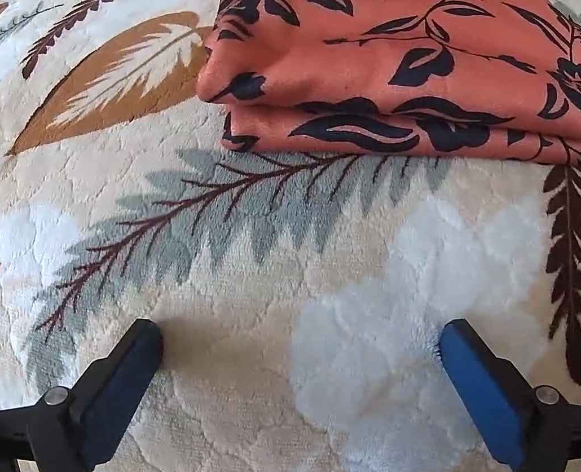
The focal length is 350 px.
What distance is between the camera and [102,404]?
0.233ft

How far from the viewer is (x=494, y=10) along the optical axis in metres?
0.140

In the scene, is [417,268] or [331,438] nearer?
[331,438]

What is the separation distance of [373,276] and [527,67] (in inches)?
4.77

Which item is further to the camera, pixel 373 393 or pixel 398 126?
pixel 398 126

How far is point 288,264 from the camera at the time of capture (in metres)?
0.122

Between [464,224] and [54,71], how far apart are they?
0.905 ft

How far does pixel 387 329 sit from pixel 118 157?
0.455ft

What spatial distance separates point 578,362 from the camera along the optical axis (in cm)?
10.1

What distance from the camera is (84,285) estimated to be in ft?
0.392

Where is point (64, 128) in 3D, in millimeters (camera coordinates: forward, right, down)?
(160, -129, -60)

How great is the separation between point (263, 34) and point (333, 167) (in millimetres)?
62

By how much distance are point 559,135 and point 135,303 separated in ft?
0.645

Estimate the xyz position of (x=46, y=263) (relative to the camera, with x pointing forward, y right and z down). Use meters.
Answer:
(0.123, -0.106, 0.013)

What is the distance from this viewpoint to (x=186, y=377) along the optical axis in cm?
10.6

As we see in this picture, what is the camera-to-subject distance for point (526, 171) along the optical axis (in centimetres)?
13.9

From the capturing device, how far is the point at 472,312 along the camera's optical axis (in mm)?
112

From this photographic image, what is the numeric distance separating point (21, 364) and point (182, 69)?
17.3cm

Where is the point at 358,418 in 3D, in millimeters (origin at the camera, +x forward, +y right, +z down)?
(100, 22, 60)

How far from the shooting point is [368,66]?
4.33 inches
